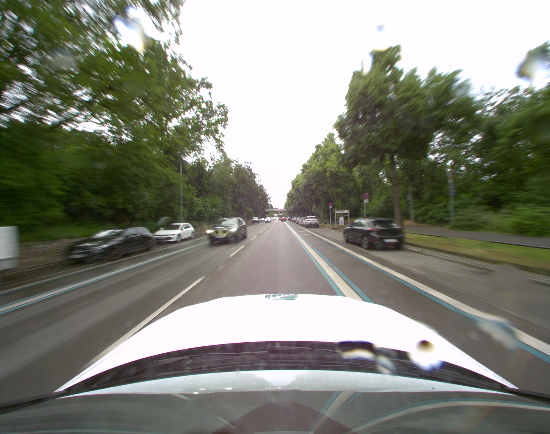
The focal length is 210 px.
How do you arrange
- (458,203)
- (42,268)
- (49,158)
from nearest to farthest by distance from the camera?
(42,268), (49,158), (458,203)

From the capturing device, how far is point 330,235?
53.7 feet

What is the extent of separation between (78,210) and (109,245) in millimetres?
11874

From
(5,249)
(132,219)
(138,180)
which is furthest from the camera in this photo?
(132,219)

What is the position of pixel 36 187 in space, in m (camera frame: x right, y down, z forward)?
(-11.07, -1.27, 9.41)

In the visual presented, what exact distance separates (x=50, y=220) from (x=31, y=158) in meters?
3.20

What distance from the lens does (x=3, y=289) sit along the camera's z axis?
5.63m

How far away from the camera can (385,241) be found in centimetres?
880

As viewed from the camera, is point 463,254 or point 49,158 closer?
point 463,254

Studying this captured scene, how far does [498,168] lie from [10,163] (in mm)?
30937

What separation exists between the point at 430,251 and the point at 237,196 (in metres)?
48.4

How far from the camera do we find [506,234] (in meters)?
10.3

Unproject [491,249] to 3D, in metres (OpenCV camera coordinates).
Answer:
(6.76, 1.07, 6.54)

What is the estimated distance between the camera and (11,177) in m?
8.14

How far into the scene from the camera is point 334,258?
7.51m

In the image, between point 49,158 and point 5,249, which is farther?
point 49,158

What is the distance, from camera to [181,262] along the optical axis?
7.64m

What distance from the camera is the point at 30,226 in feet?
32.9

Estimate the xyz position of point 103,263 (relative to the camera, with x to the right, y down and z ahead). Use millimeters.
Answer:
(-6948, 1887, 8162)

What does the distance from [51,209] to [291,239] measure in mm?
13553

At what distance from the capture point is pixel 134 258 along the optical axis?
901cm

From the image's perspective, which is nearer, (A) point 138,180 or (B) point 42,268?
(B) point 42,268

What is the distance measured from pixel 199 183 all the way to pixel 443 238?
35.4 meters
